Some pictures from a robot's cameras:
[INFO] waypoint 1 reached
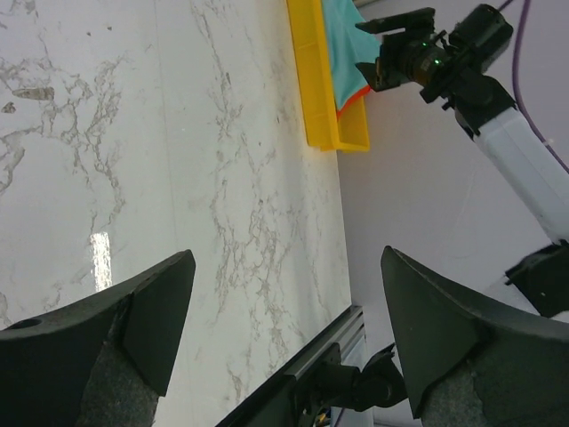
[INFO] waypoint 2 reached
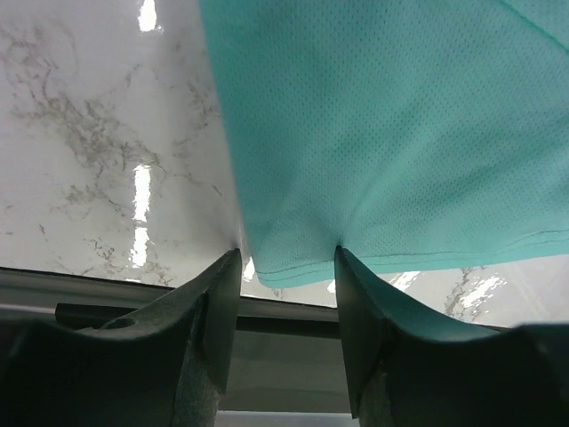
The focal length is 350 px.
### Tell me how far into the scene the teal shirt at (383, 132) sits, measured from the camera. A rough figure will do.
Depth: 0.11 m.

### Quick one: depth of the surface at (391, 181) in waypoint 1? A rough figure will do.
I'd estimate 0.81 m.

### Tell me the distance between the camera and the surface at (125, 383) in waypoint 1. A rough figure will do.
Depth: 0.09 m.

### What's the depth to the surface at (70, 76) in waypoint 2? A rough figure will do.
0.09 m from the camera.

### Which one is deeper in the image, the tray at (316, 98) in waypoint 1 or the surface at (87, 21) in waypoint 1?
That would be the tray at (316, 98) in waypoint 1.

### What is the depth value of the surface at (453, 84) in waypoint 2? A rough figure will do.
It's about 0.10 m away.

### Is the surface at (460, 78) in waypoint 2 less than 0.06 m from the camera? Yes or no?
No.

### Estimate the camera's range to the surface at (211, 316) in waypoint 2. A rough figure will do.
The camera is 0.09 m from the surface at (211, 316) in waypoint 2.

